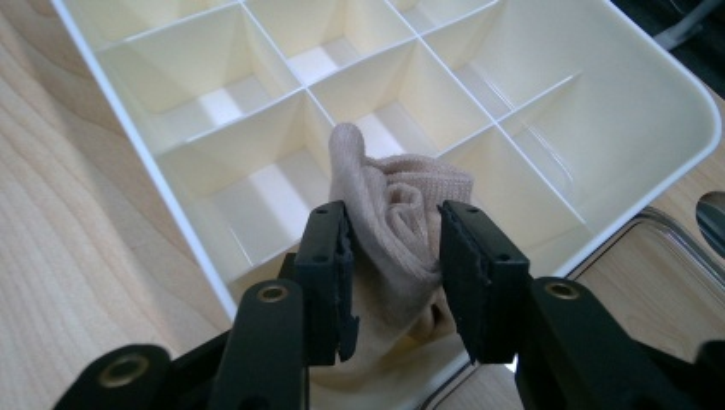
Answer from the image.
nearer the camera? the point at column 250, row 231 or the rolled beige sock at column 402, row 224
the rolled beige sock at column 402, row 224
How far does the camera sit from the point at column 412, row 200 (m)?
approx. 0.114 m
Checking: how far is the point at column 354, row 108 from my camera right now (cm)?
approx. 19.8 cm
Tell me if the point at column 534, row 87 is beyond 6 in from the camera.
yep
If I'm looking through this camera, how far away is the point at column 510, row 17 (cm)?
approx. 20.1 cm
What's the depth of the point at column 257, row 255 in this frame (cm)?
approx. 17.6 cm
